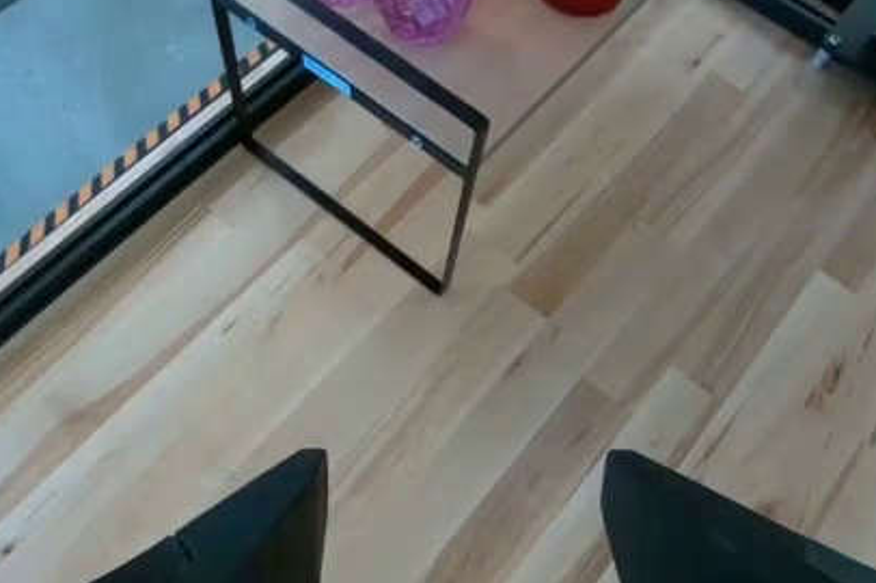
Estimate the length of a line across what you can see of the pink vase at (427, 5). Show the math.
Physical span: about 5.1 cm
Endpoints: (378, 5), (469, 5)
Apparent span = 469 - 378 = 91 px
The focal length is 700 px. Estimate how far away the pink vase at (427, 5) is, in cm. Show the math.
Depth = focal length * physical span / apparent span = 700 * 5.1 / 91 = 39.2 cm
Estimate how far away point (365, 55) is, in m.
0.384
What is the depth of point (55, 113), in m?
1.587
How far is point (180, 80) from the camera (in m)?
1.641
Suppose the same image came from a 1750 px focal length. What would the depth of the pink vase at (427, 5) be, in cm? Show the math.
Depth = focal length * physical span / apparent span = 1750 * 5.1 / 91 = 98.1 cm
